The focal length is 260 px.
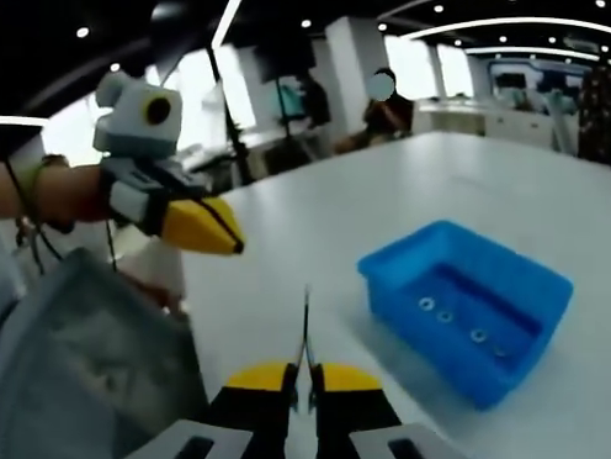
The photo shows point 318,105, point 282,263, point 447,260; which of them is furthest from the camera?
point 318,105

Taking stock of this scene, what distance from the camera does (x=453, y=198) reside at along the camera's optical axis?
42.7cm

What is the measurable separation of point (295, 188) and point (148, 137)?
1.615 feet

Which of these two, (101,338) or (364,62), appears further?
(364,62)

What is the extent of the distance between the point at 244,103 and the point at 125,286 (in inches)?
166.75

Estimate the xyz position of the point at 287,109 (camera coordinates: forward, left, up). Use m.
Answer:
(1.865, 0.135, 0.929)

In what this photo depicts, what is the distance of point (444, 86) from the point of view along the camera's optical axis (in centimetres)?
449.1

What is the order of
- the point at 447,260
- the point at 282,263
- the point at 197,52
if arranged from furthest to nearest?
1. the point at 197,52
2. the point at 282,263
3. the point at 447,260

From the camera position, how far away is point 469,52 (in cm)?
407.4

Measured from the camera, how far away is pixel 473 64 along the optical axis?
418.2 cm

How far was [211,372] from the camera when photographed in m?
0.207

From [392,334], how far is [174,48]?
1023 millimetres

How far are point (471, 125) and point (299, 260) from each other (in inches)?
119.65

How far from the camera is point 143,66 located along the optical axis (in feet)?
9.532

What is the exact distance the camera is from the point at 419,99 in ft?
14.700

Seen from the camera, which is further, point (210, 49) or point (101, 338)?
point (210, 49)

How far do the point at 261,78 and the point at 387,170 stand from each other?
1728 millimetres

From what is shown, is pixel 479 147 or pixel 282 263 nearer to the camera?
pixel 282 263

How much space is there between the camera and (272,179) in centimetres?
78.3

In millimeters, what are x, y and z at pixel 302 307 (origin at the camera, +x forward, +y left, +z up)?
(268, 3, -83)

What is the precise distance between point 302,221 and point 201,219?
33.3 centimetres

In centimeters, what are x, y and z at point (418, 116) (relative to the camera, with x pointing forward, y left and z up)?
(270.1, -134.5, 134.7)

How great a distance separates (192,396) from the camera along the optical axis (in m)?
0.194
